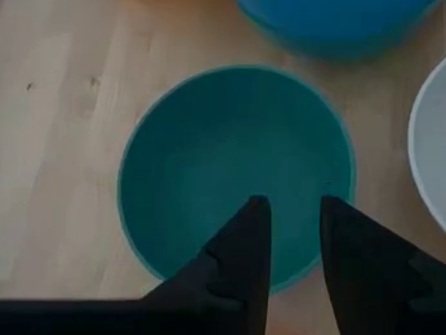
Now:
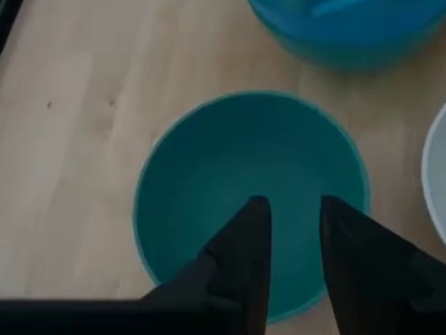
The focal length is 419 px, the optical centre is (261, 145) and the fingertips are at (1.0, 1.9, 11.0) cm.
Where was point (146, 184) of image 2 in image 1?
[130, 164]
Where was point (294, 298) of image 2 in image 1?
[283, 270]
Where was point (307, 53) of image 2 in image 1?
[291, 44]
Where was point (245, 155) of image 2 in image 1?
[230, 131]
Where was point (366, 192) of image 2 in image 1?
[352, 165]
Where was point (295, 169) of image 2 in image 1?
[281, 144]
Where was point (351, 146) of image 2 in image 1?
[336, 118]
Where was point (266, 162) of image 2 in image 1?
[252, 138]
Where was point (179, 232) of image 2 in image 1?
[166, 211]
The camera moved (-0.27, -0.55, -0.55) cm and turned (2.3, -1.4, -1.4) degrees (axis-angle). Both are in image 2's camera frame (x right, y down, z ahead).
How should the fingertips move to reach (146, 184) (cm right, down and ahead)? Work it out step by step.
In image 1: (130, 164)
Lens distortion: small
Without the rotation = (130, 164) rotated by (-2.3, 1.4, 1.4) degrees = (140, 178)
Shift in x = 140 − 146 = -6 px, too small to triangulate
Estimated depth ≈ 28.2 cm
Right of the camera = (x − centre x) × depth ÷ focal length = (146 − 261) × 28.2 ÷ 419 = -7.7 cm
Down from the camera = (y − centre y) × depth ÷ focal length = (184 − 145) × 28.2 ÷ 419 = 2.6 cm
From the fingertips = (right, down, depth) − fingertips = (-7.7, 2.6, 28.2) − (1.0, 1.9, 11.0) = (-8.7, 0.7, 17.2) cm
Between the fingers? no
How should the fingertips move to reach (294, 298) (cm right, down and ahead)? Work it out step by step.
In image 1: (283, 270)
Lens distortion: small
Without the rotation = (283, 270) rotated by (-2.3, 1.4, 1.4) degrees = (290, 289)
Shift in y = 289 − 298 = -9 px, too small to triangulate
Estimated depth ≈ 25.1 cm
Right of the camera = (x − centre x) × depth ÷ focal length = (294 − 261) × 25.1 ÷ 419 = 2.0 cm
Down from the camera = (y − centre y) × depth ÷ focal length = (298 − 145) × 25.1 ÷ 419 = 9.2 cm
From the fingertips = (right, down, depth) − fingertips = (2.0, 9.2, 25.1) − (1.0, 1.9, 11.0) = (1.0, 7.3, 14.1) cm
Between the fingers? no
